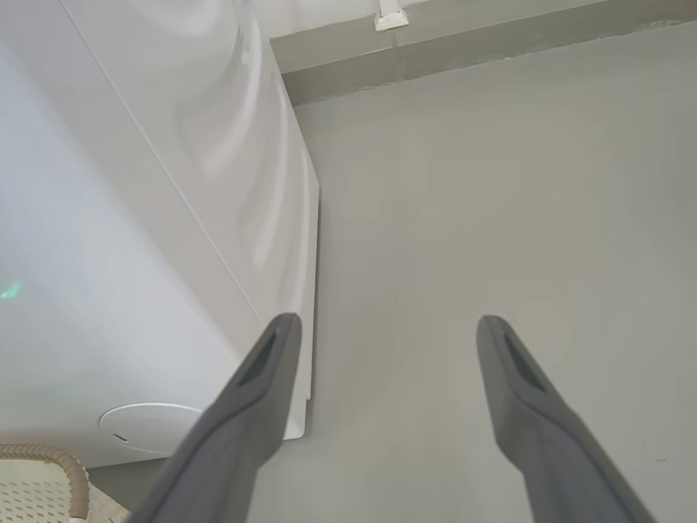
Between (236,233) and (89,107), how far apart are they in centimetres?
15.3

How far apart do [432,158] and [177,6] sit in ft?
1.526

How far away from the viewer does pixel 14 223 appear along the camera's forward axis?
0.757 feet

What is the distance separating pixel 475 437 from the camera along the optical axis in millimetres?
380

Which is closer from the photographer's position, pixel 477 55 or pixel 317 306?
pixel 317 306

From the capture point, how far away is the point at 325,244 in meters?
0.642

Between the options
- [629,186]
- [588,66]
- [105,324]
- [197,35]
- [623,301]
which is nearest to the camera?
[105,324]

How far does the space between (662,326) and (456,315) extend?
0.199 metres

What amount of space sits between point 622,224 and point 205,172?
46.4 centimetres

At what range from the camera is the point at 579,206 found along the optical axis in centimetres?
55.7

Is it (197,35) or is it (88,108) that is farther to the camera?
(197,35)

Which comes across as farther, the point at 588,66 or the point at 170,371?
the point at 588,66

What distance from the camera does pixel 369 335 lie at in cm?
50.3

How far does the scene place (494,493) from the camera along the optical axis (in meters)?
0.342

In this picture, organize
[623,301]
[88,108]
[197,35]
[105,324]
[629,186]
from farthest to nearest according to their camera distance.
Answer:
[629,186]
[623,301]
[197,35]
[105,324]
[88,108]

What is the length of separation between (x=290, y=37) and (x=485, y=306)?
34.76 inches

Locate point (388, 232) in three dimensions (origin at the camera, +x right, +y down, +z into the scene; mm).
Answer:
(56, -39, 624)

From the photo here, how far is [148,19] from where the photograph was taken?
0.283m

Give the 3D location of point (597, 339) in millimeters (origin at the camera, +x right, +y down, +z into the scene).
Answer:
(241, 76, 414)

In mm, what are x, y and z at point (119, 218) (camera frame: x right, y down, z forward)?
(-112, -21, 230)

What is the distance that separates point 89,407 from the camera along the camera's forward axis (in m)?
0.361

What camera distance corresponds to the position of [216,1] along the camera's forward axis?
41.8cm

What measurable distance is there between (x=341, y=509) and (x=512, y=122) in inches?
25.00
